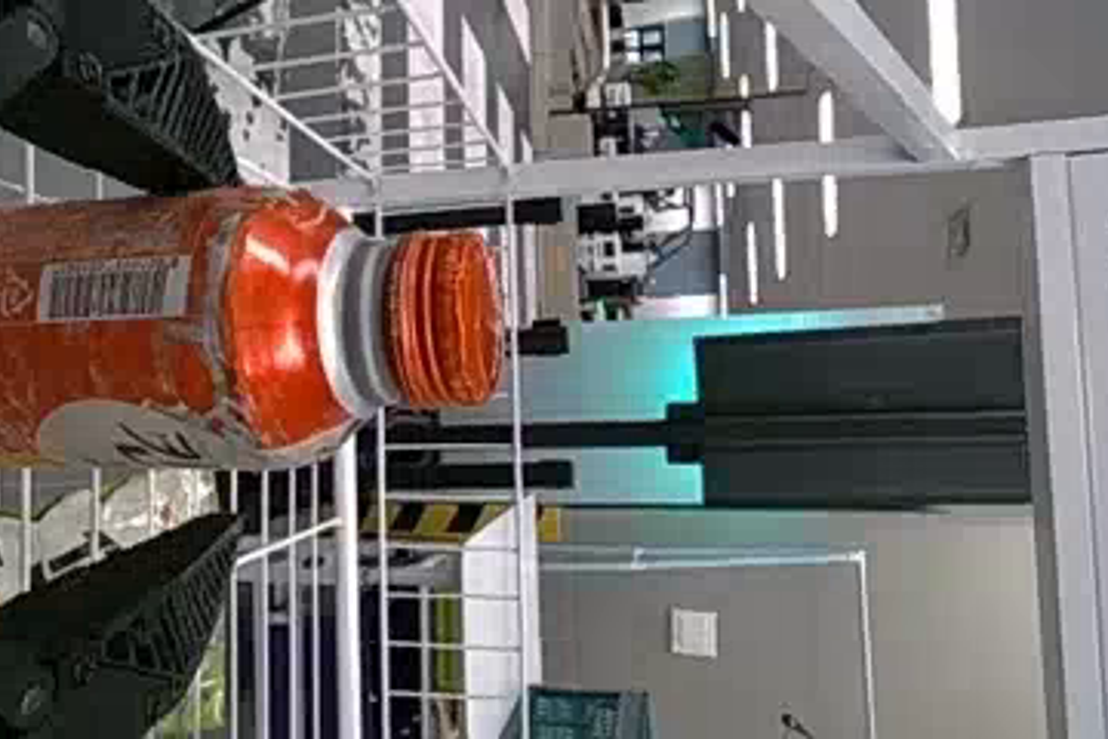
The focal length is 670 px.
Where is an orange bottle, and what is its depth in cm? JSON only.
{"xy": [152, 331], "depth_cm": 12.5}
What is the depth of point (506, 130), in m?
5.201
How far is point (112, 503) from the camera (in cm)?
36.1
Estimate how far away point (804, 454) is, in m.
1.190
